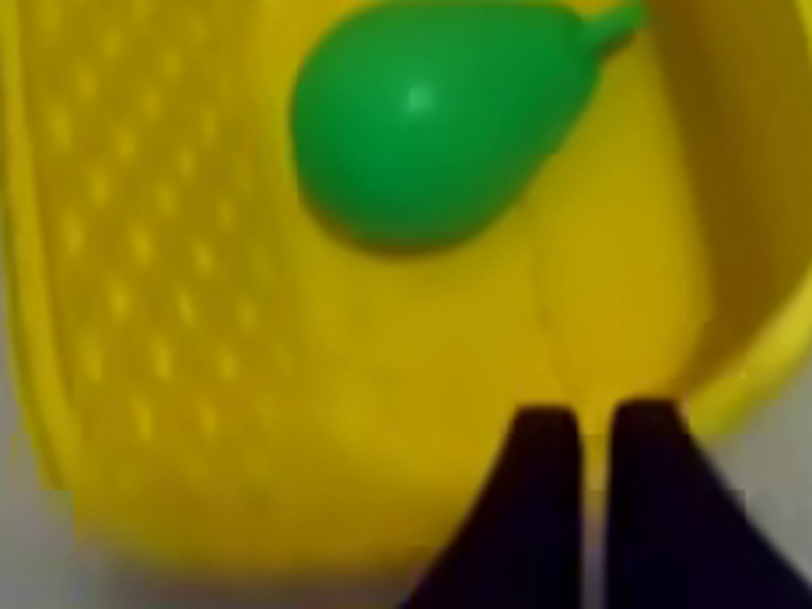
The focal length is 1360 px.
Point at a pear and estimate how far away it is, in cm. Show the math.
Position in the image: (442, 92)
Edge pixels: (292, 122), (575, 122)
Apparent size = 575 - 292 = 283 px
True size ≈ 7.8 cm
Depth = focal length × true size / apparent size = 1360 × 7.8 / 283 = 37.5 cm
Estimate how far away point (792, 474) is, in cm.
34.8
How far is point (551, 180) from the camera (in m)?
0.387
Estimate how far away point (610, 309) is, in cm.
37.1
